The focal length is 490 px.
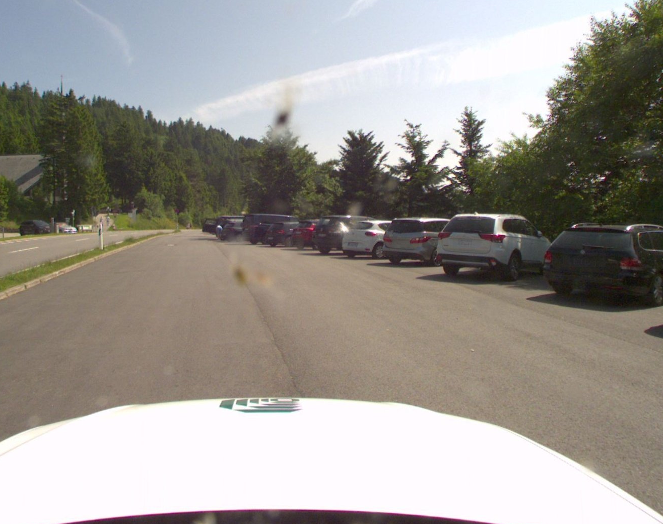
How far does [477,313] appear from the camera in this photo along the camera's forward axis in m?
8.20

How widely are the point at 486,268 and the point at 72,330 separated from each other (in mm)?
10060

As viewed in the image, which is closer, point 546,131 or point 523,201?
point 546,131

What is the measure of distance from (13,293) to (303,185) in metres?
31.6

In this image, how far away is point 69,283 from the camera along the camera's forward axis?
10.5 meters

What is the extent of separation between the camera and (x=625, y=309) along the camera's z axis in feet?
30.6

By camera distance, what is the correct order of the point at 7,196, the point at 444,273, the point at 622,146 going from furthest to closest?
the point at 7,196 → the point at 622,146 → the point at 444,273

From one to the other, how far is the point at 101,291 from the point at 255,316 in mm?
4202

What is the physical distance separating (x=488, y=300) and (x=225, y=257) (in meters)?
10.7

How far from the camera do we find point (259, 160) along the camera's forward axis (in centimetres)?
4064

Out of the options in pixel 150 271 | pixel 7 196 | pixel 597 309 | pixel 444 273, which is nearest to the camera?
pixel 597 309

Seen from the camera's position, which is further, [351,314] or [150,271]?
[150,271]

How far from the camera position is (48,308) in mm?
7593

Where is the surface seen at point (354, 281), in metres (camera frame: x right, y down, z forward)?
(0.43, 0.43, 11.74)

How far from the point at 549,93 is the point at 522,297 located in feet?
43.4

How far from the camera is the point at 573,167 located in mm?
19649

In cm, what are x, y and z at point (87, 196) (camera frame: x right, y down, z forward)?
(-3767, -972, 6952)

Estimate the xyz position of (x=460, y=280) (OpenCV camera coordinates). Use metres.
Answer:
(2.95, 0.39, 12.46)

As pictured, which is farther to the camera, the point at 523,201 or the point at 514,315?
the point at 523,201

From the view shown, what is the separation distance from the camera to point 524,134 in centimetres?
2080

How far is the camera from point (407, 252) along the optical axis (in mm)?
16389

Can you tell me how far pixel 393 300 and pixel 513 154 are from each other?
1386 centimetres

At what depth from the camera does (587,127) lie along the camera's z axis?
16.1 meters
